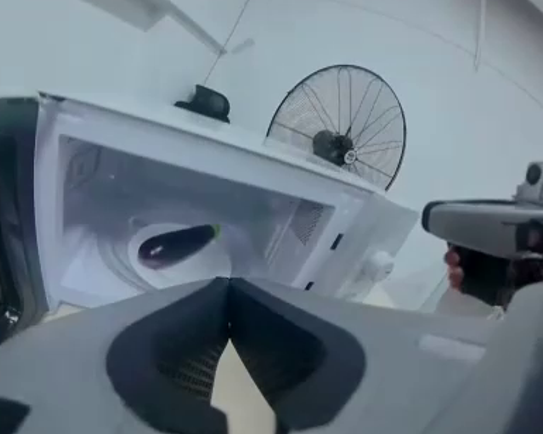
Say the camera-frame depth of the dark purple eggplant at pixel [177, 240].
27.2 cm.
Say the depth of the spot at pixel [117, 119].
12.4 cm.
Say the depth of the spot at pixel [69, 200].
20.9 cm.
